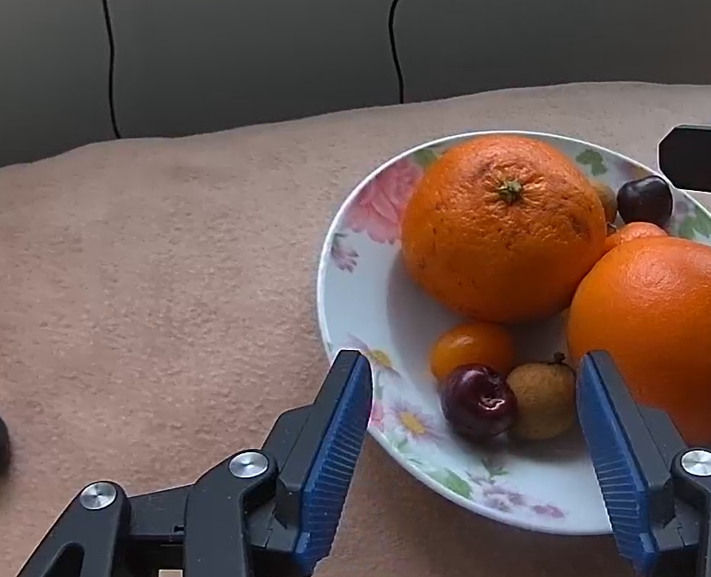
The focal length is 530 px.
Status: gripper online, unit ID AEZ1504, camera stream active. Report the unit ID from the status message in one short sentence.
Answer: The unit ID is AEZ1504.
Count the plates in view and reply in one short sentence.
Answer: There is one plate.
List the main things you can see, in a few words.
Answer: Oranges, small fruits, floral plate, pinkish cloth, gripper fingers, black cables.
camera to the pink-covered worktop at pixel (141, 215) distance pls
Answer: Close to 23.6 centimetres.
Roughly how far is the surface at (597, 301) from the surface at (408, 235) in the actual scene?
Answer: Close to 7.0 centimetres.
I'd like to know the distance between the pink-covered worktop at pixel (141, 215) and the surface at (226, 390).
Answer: Approximately 10.2 centimetres.
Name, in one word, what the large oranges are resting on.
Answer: Plate
